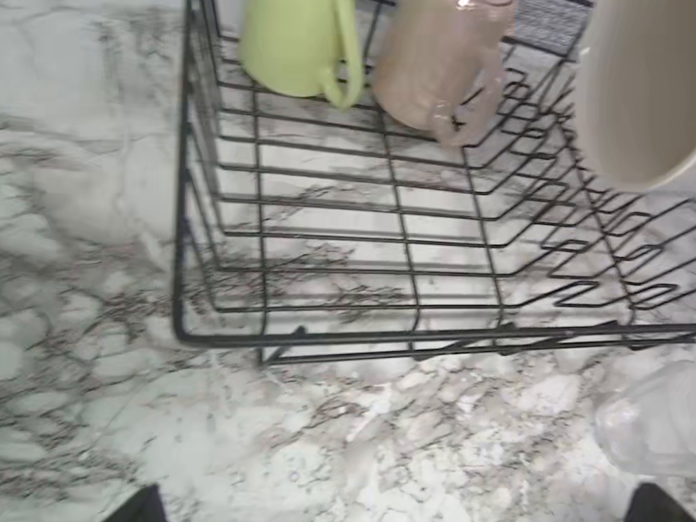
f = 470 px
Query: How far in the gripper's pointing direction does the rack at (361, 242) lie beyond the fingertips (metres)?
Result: 0.266m.
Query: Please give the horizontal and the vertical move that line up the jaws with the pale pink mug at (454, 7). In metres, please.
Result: Right 0.048m, up 0.075m.
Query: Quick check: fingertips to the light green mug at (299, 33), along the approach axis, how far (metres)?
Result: 0.306m.
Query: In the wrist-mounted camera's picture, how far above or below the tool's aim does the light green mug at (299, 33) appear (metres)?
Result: Up 0.059m.
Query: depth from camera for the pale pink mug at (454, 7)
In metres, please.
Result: 0.337m.
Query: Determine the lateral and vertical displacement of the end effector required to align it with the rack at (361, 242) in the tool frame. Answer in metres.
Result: Left 0.020m, down 0.080m.
